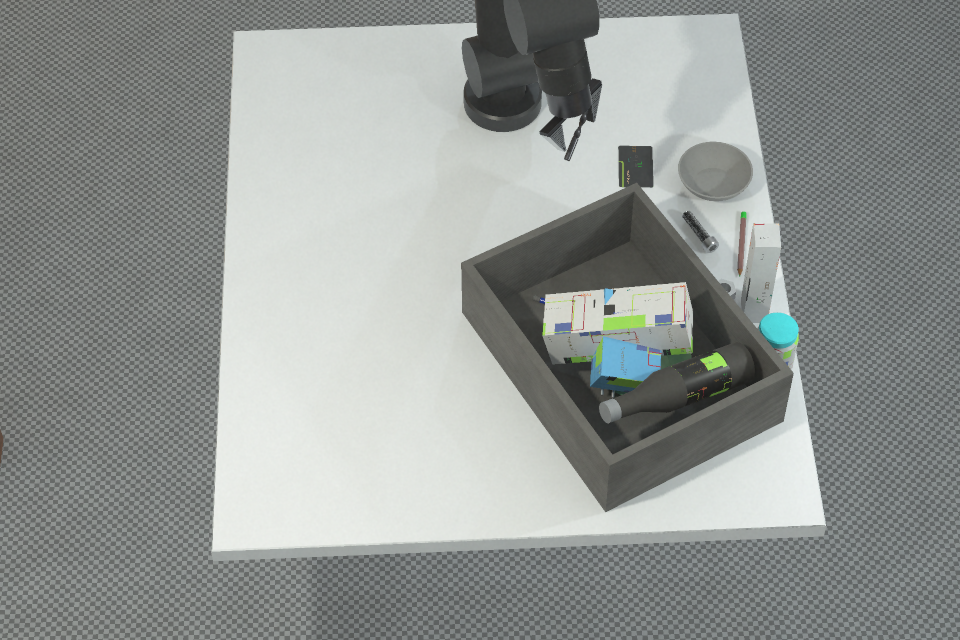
Operator: Give me the range from the camera to the bowl at column 715, row 171. In feet, please. Leave out the unit.
Robot: 10.2
Operator: Looking at this photo, what's the depth of the box at column 618, row 320? In feet, please. Leave out the unit.
Robot: 9.1
Operator: closer to camera: the card at column 635, row 166 or the spot at pixel column 886, row 443?
Robot: card at column 635, row 166
Operator: what depth is the spot at pixel column 957, row 258 at
In feet, please. Leave out the unit.
Robot: 13.4
Operator: what depth is the spot at pixel column 801, row 310 at
In feet, please. Leave out the unit.
Robot: 13.1
Operator: How far does the bolt at column 701, row 232 lie from the point of view of this shot? In feet, please. Leave out the unit.
Robot: 9.9
